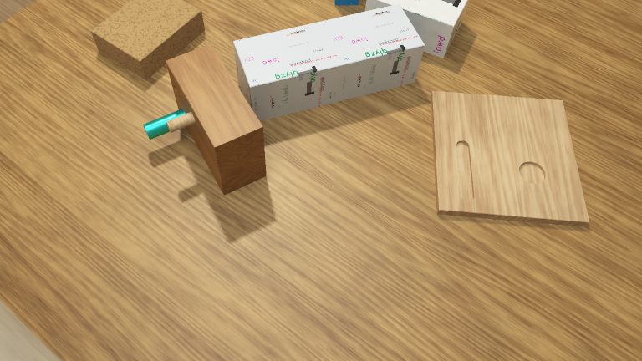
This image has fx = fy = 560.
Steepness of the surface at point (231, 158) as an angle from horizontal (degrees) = 90
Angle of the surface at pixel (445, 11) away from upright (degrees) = 90
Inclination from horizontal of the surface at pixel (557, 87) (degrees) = 0
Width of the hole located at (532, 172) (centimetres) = 3.1
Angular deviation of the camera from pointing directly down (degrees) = 31
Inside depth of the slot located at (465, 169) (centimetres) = 0.5
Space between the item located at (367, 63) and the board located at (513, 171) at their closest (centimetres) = 2.9
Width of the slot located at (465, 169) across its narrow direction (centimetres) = 1.6
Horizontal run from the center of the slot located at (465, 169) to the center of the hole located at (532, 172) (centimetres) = 7.8
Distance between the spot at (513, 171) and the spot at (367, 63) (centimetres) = 21.5
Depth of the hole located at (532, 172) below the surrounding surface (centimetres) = 0.5
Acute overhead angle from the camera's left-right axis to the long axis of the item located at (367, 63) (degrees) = 19
